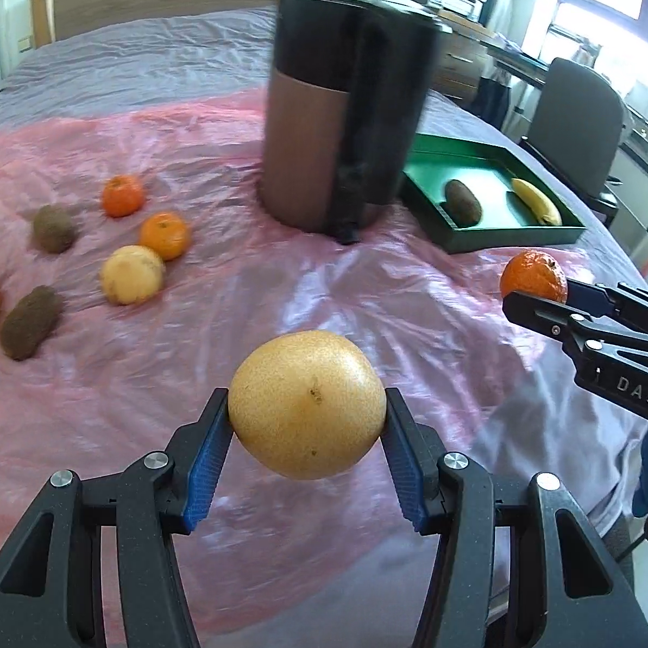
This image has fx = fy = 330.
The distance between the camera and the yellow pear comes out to 4in.
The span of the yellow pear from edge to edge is 2in.
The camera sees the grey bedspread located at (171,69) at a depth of 25in.
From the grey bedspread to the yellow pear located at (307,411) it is 36in.
